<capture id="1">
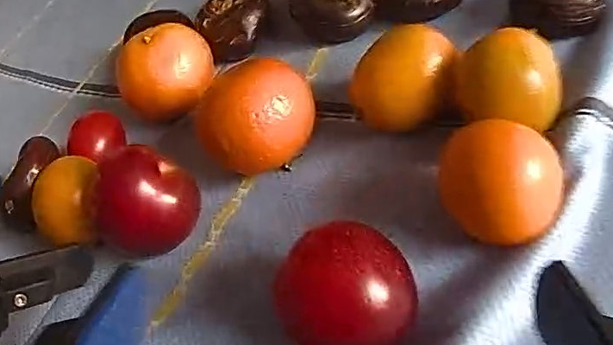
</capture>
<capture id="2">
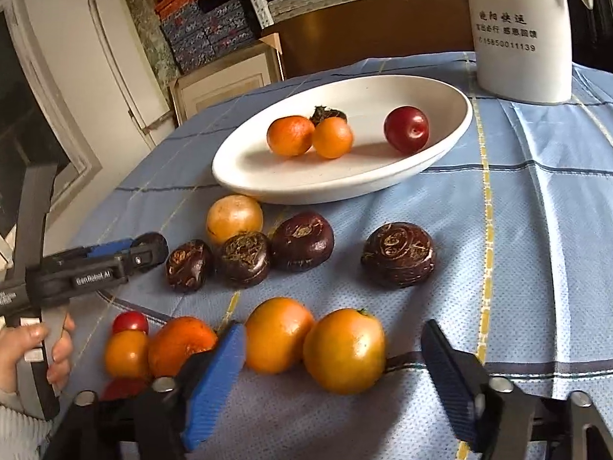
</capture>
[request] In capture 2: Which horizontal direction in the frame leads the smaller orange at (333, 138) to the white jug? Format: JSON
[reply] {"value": "right"}
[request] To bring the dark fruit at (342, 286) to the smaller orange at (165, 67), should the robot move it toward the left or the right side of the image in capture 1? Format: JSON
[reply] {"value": "left"}
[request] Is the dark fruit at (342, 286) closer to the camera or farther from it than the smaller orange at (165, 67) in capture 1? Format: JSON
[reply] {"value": "closer"}
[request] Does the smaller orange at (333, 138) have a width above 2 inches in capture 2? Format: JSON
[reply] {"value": false}
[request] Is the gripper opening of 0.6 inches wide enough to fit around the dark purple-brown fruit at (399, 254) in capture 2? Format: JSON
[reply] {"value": false}
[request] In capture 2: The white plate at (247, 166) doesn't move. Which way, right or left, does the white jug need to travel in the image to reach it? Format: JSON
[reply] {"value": "left"}
